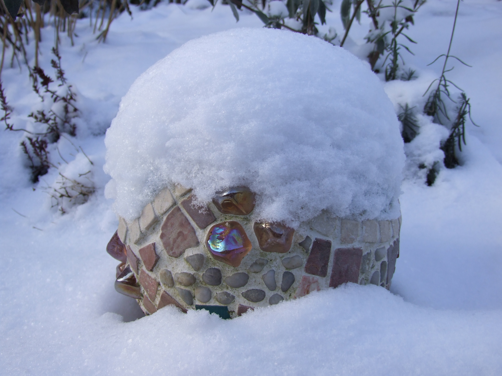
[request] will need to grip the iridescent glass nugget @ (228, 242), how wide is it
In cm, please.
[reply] I'd say 2.9 cm.
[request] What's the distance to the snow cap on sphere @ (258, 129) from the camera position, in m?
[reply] Somewhere near 0.332 m.
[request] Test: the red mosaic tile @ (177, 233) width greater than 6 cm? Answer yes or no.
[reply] No.
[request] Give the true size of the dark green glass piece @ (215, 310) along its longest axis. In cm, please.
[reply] It's about 2.5 cm long.
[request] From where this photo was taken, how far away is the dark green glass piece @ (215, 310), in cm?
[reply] Close to 35.9 cm.
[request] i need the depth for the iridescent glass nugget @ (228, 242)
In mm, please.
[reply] It's roughly 340 mm from the lens.
